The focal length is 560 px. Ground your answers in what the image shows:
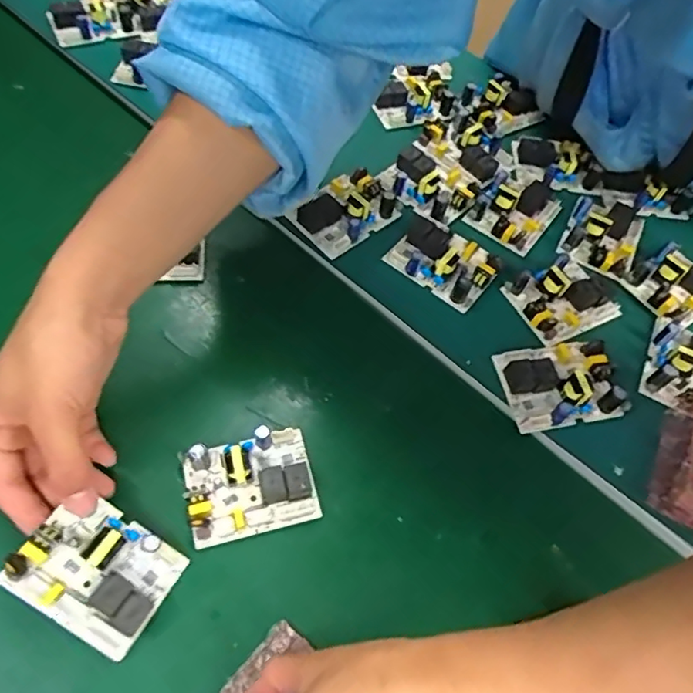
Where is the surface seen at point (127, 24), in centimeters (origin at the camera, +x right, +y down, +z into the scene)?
(-23.1, -34.1, 59.4)

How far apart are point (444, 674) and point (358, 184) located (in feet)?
1.228

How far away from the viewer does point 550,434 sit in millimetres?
399

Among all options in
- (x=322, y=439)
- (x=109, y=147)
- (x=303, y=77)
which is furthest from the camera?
(x=109, y=147)

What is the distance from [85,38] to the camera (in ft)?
1.929

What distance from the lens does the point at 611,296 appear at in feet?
1.493

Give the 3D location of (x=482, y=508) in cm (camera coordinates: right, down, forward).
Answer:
(9.2, 10.9, 37.8)

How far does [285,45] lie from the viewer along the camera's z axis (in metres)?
0.307

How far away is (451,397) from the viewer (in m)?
0.420

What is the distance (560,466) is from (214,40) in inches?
13.40

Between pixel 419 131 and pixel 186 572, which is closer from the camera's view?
pixel 186 572

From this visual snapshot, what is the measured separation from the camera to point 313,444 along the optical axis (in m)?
0.386

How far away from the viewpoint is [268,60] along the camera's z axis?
30.3cm

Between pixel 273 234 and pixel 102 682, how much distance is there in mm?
333

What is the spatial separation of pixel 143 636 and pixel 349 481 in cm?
15.0

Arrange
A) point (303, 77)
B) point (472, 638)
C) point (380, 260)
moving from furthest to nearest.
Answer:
1. point (380, 260)
2. point (303, 77)
3. point (472, 638)

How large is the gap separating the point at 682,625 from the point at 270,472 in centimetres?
23.0

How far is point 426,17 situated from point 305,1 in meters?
0.087

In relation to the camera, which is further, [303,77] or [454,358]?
[454,358]

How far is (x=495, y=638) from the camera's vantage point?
0.804ft

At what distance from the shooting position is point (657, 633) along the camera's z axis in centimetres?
21.5

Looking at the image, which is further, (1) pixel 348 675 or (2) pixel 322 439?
(2) pixel 322 439

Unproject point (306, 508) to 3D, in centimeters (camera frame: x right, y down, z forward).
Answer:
(-2.5, 10.4, 35.8)
